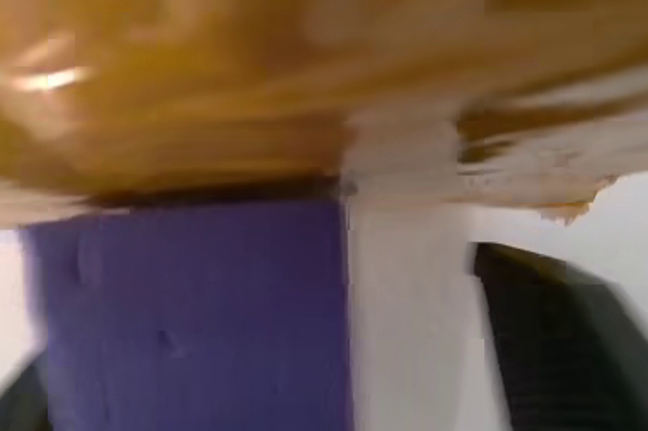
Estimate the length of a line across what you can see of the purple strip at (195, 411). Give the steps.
Actual size: about 2.8 cm
Edge pixels: (51, 418), (349, 404)
Size in the image = sqrt((349 - 51)^2 + (418 - 404)^2) = 298 px
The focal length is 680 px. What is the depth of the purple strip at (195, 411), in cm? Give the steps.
Depth = focal length * actual size / size in the image = 680 * 2.8 / 298 = 6.4 cm
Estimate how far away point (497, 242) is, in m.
0.101
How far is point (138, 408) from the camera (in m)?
0.062
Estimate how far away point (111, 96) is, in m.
0.056
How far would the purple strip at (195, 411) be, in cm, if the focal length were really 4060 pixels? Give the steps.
Depth = focal length * actual size / size in the image = 4060 * 2.8 / 298 = 38.1 cm
